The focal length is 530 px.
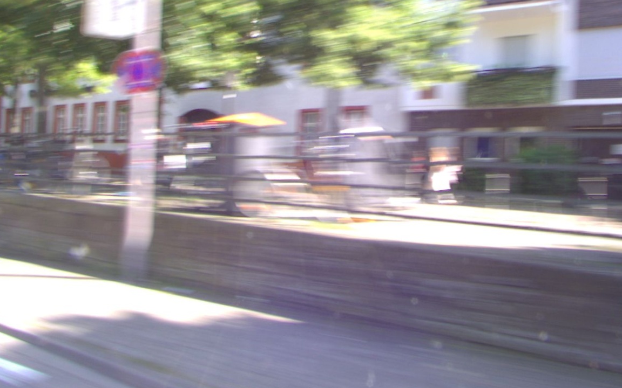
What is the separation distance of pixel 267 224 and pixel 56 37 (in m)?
6.81

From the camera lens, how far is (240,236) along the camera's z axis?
6.19 m

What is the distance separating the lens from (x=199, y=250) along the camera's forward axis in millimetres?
6666

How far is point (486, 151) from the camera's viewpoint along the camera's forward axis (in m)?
18.8

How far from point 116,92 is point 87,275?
85.0 feet

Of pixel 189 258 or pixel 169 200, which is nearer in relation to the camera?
pixel 189 258

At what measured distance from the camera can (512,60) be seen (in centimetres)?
1784

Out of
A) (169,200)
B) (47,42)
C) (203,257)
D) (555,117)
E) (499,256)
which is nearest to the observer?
(499,256)

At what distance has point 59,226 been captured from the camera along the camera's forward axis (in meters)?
8.80

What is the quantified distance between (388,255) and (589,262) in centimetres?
174

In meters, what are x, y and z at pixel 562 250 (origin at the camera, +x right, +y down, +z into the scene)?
(2.46, 0.53, 5.03)

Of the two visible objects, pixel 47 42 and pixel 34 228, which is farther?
pixel 47 42

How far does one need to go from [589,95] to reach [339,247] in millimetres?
14393

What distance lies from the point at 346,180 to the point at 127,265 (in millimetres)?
3458

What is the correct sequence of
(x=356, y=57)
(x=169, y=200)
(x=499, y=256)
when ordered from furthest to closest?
(x=356, y=57)
(x=169, y=200)
(x=499, y=256)

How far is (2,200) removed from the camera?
10100 millimetres

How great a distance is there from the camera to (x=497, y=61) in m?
18.0

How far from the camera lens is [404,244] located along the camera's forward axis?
16.0ft

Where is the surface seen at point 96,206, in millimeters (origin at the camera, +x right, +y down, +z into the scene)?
(-3158, 168, 8082)

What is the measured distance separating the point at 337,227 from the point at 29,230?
6067mm

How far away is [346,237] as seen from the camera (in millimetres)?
5301

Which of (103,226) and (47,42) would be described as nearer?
(103,226)

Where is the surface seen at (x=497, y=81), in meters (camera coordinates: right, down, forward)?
(6.19, -3.57, 17.05)
